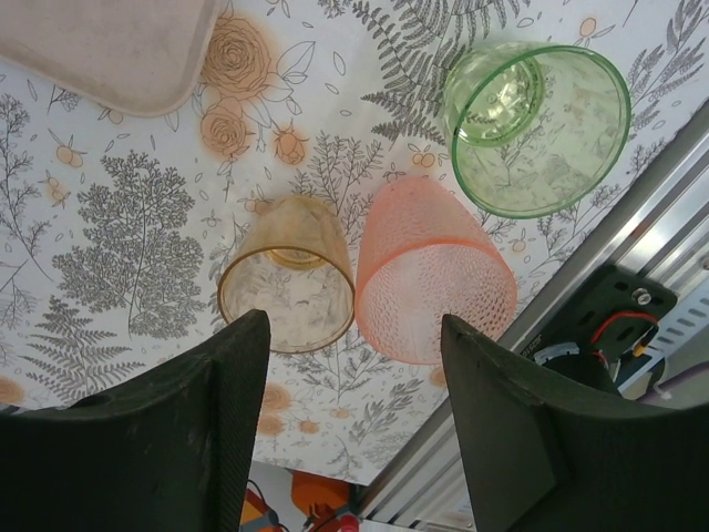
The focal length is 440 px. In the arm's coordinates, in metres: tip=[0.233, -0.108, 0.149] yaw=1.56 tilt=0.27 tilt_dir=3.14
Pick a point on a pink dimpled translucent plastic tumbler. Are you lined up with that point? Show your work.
Pink dimpled translucent plastic tumbler: at (432, 265)
Going straight down, the gripper lands at: (356, 165)
Error right in the picture ≈ 0.035 m
Error up in the picture ≈ -0.011 m
Picture right, in the arm's axes = (cos(yaw), sin(yaw)) = (cos(1.56), sin(1.56)) = (0.011, 1.000)
Picture up, in the arm's axes = (-sin(yaw), cos(yaw)) = (-1.000, 0.011)
Move = error right · picture right + error up · picture up = 0.035 · (0.011, 1.000) + (-0.011) · (-1.000, 0.011) = (0.011, 0.035) m
Goal = tip + move = (0.233, -0.108) + (0.011, 0.035) = (0.244, -0.073) m
Distance to move = √(0.011² + 0.035²) = 0.037 m
Lined up (within 0.02 m)? 0.037 ≥ 0.02, so no
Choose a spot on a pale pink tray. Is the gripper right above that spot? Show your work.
Pale pink tray: at (129, 54)
Going straight down, the gripper lands at: (356, 165)
Error right in the picture ≈ -0.120 m
Error up in the picture ≈ 0.065 m
Picture right, in the arm's axes = (cos(yaw), sin(yaw)) = (cos(1.56), sin(1.56)) = (0.011, 1.000)
Picture up, in the arm's axes = (-sin(yaw), cos(yaw)) = (-1.000, 0.011)
Move = error right · picture right + error up · picture up = -0.120 · (0.011, 1.000) + 0.065 · (-1.000, 0.011) = (-0.066, -0.119) m
Goal = tip + move = (0.233, -0.108) + (-0.066, -0.119) = (0.167, -0.227) m
Distance to move = √((-0.066)² + (-0.119)²) = 0.136 m
Lined up (within 0.02 m)? 0.136 ≥ 0.02, so no
